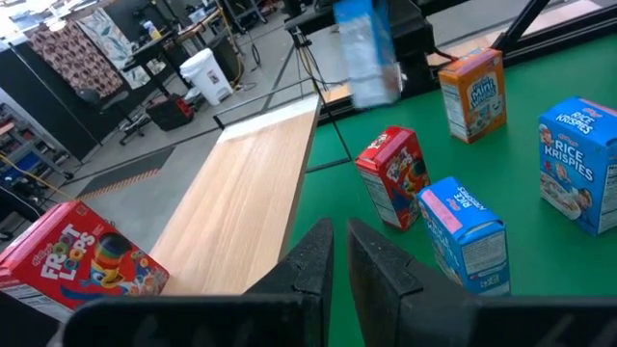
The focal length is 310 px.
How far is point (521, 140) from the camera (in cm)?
45.5
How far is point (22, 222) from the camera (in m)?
3.485
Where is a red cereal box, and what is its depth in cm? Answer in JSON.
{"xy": [71, 263], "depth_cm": 25.4}
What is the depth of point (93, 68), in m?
4.498
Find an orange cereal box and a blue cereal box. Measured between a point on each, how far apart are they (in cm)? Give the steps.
Orange cereal box: pixel (472, 76), depth ≈ 43.2 cm
Blue cereal box: pixel (576, 129), depth ≈ 27.6 cm
Gap in the image plane ≈ 9.8 cm
Depth gap = 43.2 - 27.6 = 15.6 cm
Distance = √(gap in the image plane² + depth gap²) = √(9.8² + 15.6²) = 18.4 cm
